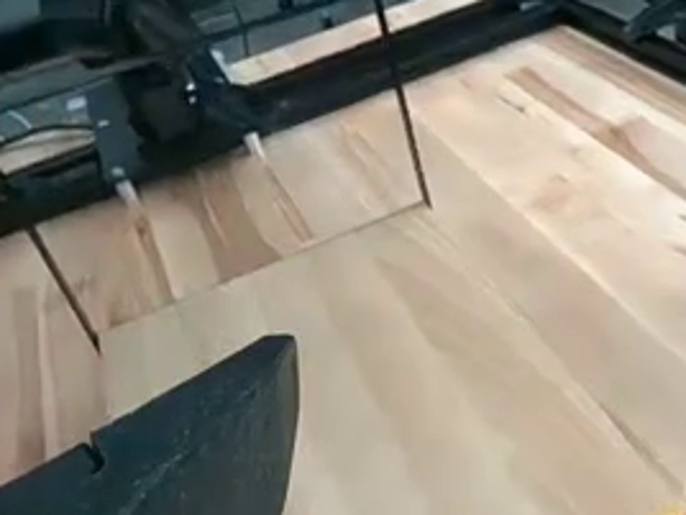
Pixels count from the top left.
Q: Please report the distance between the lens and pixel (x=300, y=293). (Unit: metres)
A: Around 0.456 m.
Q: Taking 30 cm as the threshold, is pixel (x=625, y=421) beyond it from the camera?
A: Yep
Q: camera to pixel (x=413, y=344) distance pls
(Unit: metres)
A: I'd estimate 0.403 m.
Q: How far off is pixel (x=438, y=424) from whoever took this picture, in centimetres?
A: Approximately 36.0 cm.
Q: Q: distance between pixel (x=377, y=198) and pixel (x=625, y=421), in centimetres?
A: Estimated: 27.3 cm.
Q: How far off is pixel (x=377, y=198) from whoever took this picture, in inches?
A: Close to 23.8 in.
